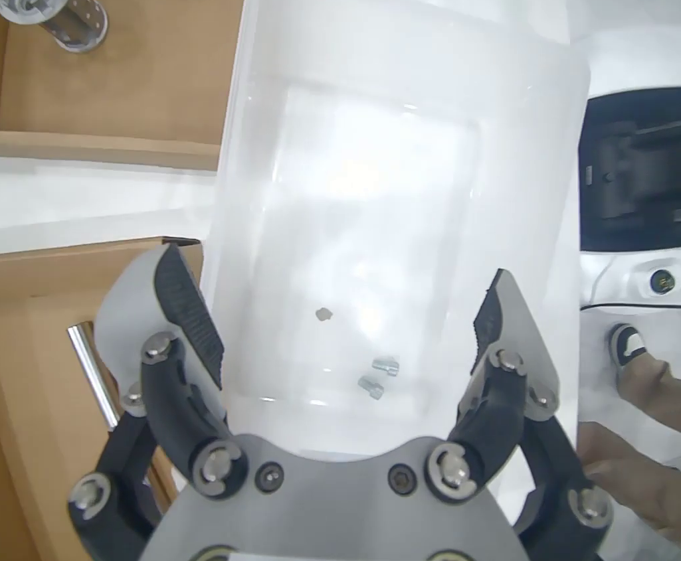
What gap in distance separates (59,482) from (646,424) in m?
1.668

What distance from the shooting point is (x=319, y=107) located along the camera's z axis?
24.9cm

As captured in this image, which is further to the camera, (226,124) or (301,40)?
(301,40)

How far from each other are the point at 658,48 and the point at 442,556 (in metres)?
0.890

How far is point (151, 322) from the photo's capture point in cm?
8.6

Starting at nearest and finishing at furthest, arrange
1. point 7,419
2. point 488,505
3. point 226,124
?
point 488,505, point 226,124, point 7,419

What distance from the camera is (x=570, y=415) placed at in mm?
319

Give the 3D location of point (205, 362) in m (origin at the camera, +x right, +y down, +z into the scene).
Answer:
(-0.037, 0.023, 0.087)

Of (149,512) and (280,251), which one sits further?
(280,251)

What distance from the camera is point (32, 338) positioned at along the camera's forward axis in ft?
0.806

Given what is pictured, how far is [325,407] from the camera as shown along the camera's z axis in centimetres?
28.9

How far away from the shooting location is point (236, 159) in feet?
0.592

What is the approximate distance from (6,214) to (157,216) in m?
0.123

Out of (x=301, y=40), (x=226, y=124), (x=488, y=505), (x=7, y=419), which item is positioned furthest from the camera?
(x=7, y=419)

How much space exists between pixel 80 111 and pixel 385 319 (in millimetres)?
303

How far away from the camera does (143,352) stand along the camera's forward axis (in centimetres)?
8.1

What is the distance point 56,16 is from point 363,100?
227 mm

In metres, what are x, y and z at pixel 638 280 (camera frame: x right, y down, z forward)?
(0.555, 0.001, 0.585)

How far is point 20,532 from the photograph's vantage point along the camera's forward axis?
265 millimetres

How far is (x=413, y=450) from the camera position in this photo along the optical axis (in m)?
0.067

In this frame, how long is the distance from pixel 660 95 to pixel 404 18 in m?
0.660

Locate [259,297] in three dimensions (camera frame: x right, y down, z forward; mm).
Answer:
(-68, 14, 267)
